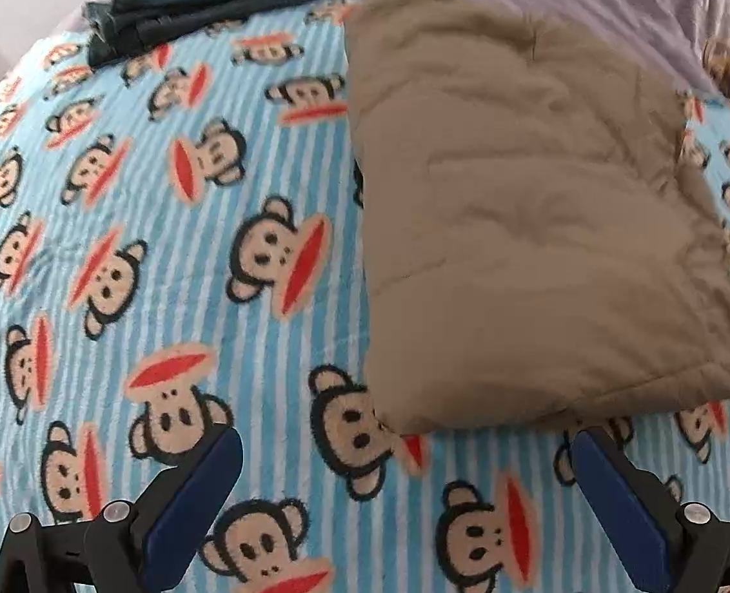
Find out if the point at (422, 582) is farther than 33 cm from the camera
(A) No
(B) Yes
A

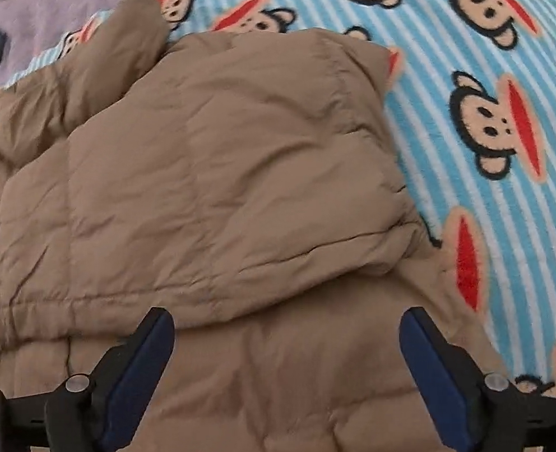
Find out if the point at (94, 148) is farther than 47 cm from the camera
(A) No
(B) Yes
A

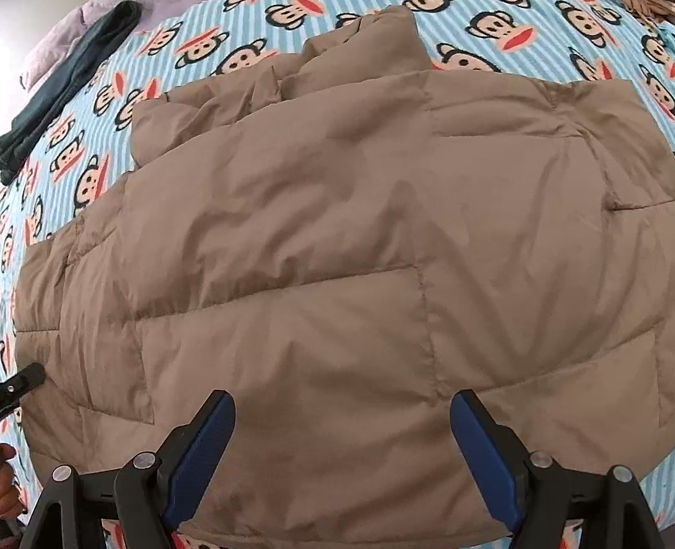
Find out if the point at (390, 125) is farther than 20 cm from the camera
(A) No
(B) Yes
A

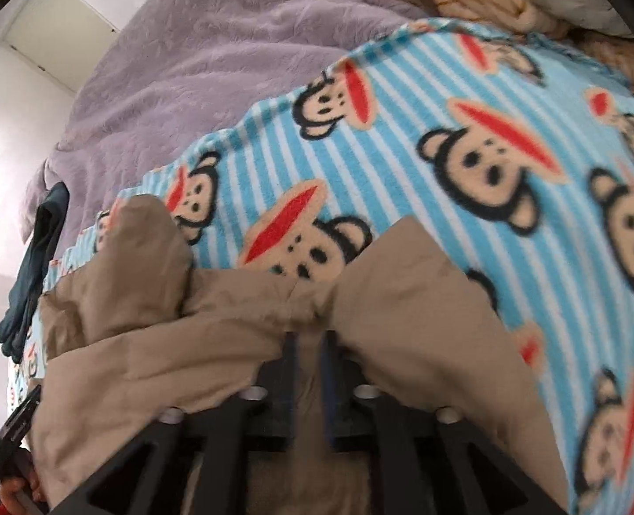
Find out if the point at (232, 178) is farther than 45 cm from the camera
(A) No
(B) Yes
A

